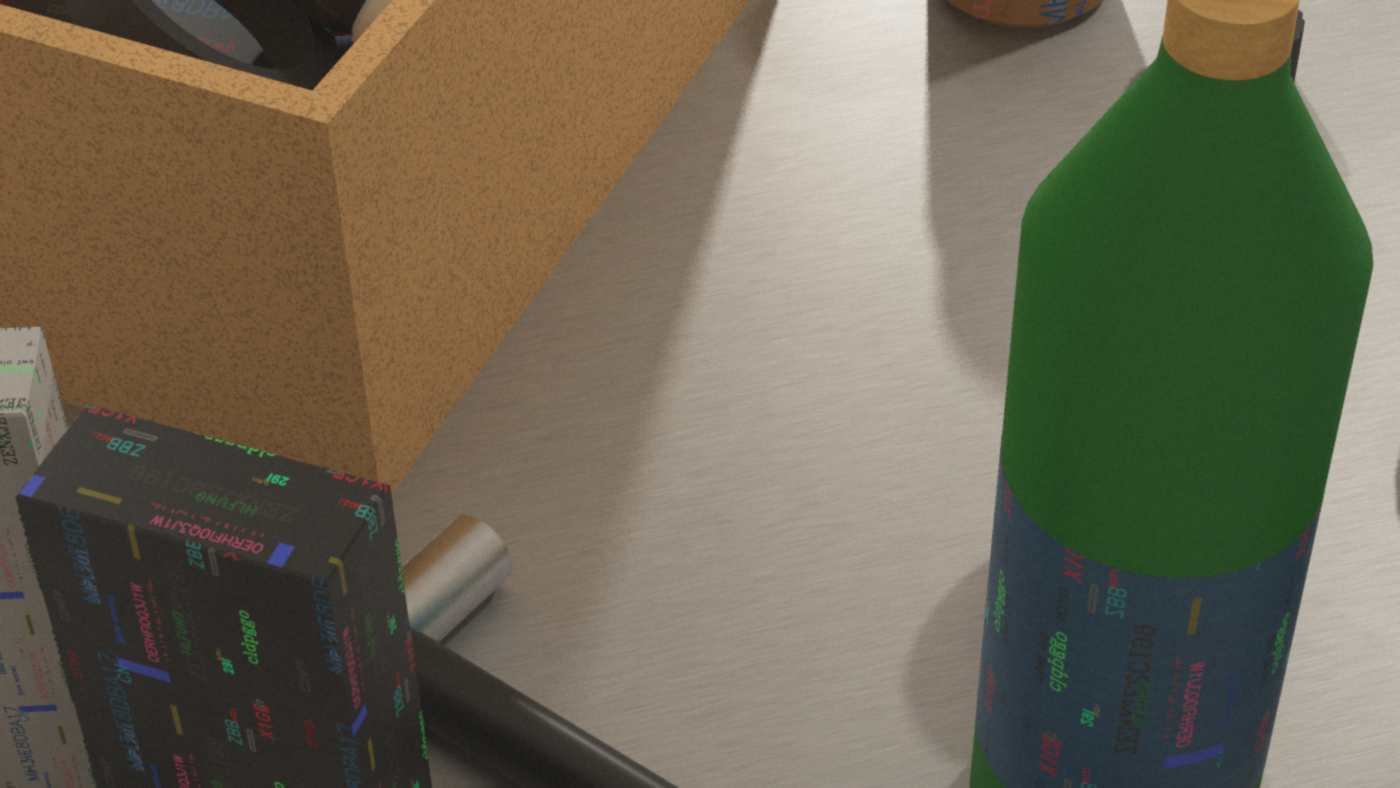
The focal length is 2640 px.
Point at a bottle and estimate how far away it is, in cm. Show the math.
Location: (1168, 421)
Endpoints: (1007, 382), (1341, 413)
Size in pixels = √((1341 − 1007)² + (413 − 382)²) = 335 px
True size ≈ 8.5 cm
Distance = focal length × true size / size in pixels = 2640 × 8.5 / 335 = 67.0 cm
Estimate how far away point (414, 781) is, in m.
0.763
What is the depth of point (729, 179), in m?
1.050
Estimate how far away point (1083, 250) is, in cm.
64.3
